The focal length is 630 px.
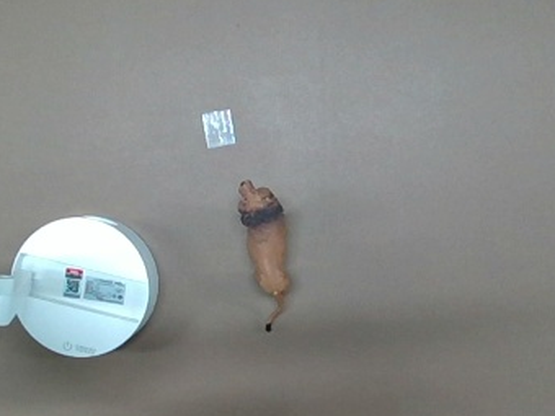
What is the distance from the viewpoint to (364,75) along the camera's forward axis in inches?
21.39

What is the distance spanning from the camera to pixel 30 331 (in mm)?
520

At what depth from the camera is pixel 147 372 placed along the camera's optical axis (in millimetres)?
552

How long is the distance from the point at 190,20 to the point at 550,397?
44.9 centimetres

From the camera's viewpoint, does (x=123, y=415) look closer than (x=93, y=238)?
No

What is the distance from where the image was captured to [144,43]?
21.57 inches

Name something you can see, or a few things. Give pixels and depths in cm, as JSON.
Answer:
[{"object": "small pale scrap", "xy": [219, 129], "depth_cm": 54.7}]

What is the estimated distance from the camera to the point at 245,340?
54.9 centimetres

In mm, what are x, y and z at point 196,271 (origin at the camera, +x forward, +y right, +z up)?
(550, -71, -56)

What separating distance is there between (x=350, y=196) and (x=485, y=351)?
0.179m

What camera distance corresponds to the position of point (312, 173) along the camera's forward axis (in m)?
0.546

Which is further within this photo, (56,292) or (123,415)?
(123,415)

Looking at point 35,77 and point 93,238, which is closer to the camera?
point 93,238

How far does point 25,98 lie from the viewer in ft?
1.808

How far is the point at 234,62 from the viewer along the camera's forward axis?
1.792 feet

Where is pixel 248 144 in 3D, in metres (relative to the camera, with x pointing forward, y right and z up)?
(0.547, -0.025, 0.054)

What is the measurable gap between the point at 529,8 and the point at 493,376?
1.018ft

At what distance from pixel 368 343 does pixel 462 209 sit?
0.460ft
